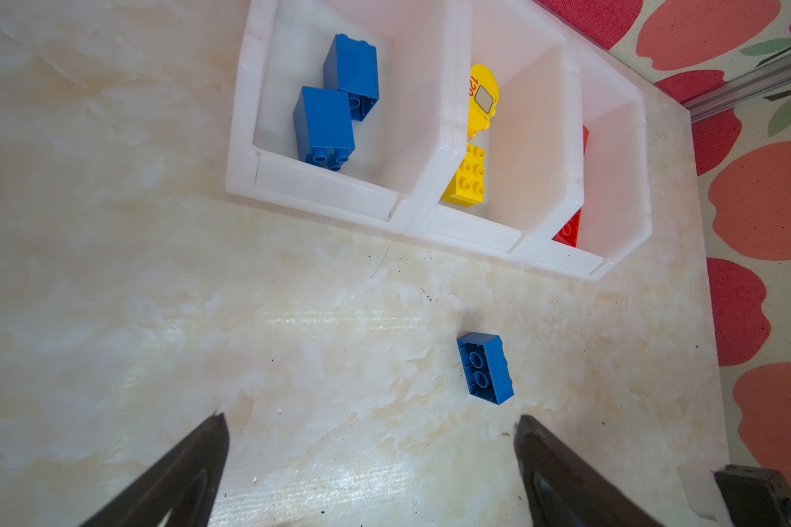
Q: With x increasing toward the image's left edge, which of the yellow lego near (x=484, y=98) or the blue lego near (x=351, y=58) has the smaller x?
a) the blue lego b) the yellow lego
A: b)
Q: To touch the blue brick near (x=322, y=111) and then the yellow lego near (x=484, y=98), should the gripper travel to the left or right?
a) right b) left
A: a)
